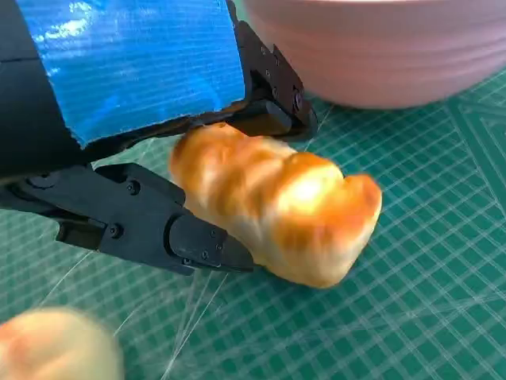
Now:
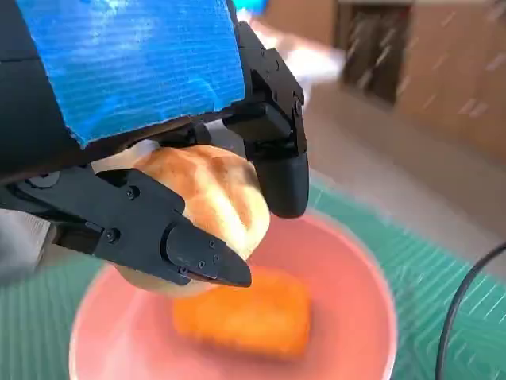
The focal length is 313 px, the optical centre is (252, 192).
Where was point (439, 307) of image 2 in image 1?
out of view
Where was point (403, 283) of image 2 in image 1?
out of view
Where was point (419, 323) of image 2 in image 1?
out of view
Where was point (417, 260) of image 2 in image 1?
out of view
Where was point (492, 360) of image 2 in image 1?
out of view
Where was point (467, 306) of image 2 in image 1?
out of view
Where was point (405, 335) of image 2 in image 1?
out of view
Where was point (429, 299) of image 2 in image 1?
out of view
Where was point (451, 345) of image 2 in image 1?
out of view
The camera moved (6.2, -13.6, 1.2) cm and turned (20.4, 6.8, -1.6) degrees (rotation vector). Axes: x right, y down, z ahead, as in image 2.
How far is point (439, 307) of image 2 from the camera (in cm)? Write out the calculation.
In image 1: out of view, so can't triangulate
Depth ≈ 28.4 cm
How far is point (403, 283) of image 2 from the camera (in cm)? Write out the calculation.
In image 1: out of view, so can't triangulate
Depth ≈ 30.8 cm
